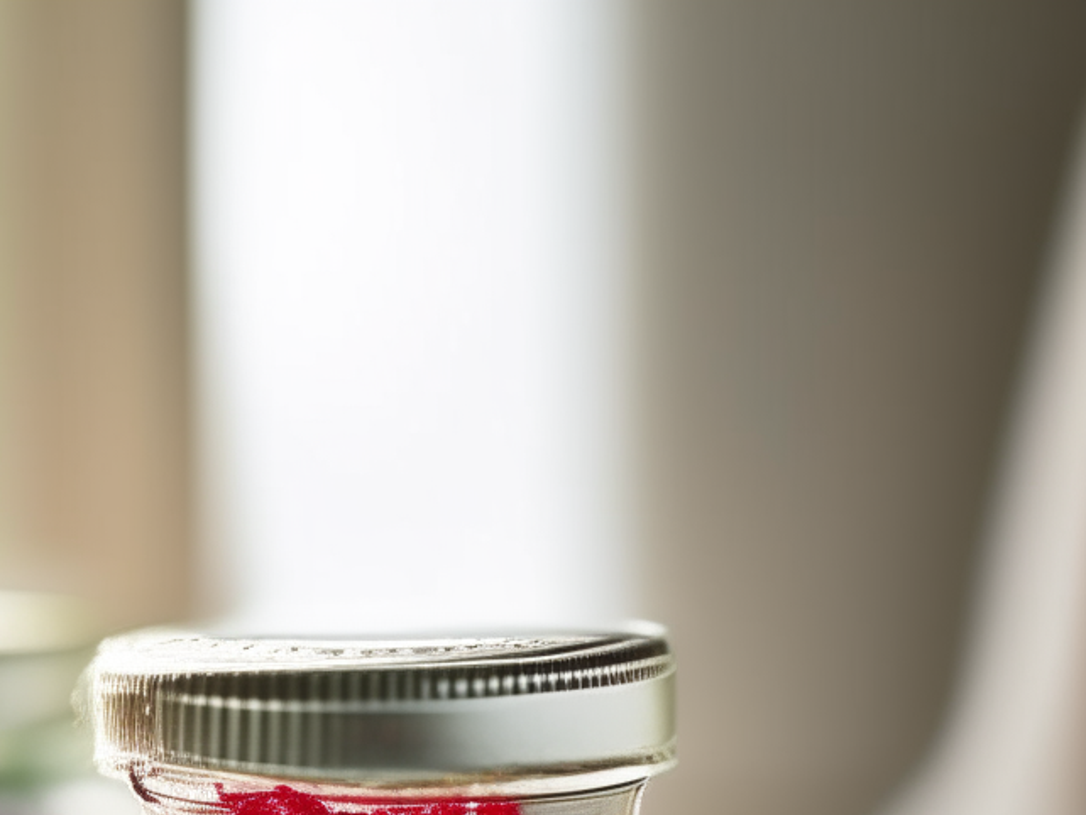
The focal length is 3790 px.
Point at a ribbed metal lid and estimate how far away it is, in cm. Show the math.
Position in the image: (388, 702)
Edges: (87, 702), (674, 702)
Apparent size = 674 - 87 = 587 px
True size ≈ 5.8 cm
Depth = focal length × true size / apparent size = 3790 × 5.8 / 587 = 37.4 cm
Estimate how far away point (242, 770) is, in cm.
37.7
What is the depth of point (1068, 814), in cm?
59.7
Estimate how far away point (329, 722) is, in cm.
37.1
